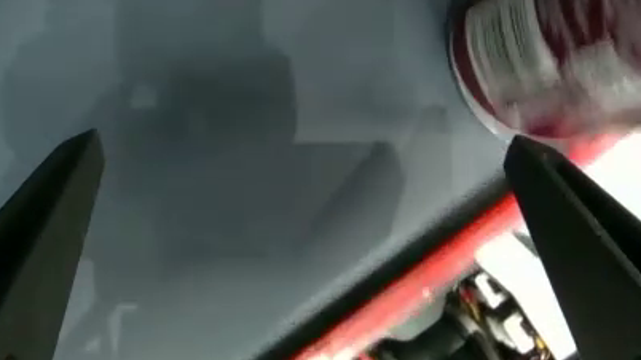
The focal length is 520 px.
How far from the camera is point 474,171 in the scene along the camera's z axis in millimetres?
172

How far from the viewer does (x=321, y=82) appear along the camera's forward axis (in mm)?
168

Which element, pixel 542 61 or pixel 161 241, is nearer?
pixel 542 61

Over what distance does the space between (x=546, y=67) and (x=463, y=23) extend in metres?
0.040

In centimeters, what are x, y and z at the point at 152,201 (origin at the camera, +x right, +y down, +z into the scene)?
(-5.3, 0.7, 16.0)

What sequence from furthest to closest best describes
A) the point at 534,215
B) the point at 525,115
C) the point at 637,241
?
the point at 525,115 → the point at 534,215 → the point at 637,241

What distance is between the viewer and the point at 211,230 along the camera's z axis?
0.162 meters

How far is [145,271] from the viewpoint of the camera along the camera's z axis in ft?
0.520

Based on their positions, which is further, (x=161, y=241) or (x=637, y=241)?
(x=161, y=241)

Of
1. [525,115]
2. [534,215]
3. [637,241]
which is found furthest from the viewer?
[525,115]

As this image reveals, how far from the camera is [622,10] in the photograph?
10.5 centimetres

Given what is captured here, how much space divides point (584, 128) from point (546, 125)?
10 millimetres

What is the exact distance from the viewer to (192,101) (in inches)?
6.42

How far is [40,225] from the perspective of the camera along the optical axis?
0.294 ft

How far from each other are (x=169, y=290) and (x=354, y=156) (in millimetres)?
71

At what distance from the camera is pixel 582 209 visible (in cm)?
10.3

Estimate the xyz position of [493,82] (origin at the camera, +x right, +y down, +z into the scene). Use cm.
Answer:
(4.8, -2.8, 15.3)

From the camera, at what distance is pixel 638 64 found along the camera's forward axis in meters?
0.110

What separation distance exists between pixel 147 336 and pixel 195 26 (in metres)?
0.099

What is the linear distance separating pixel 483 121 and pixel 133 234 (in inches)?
4.56

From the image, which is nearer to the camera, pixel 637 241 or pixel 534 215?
pixel 637 241

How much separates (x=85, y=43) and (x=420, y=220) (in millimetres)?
120

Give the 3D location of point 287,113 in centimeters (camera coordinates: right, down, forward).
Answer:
(-1.1, -2.1, 16.6)
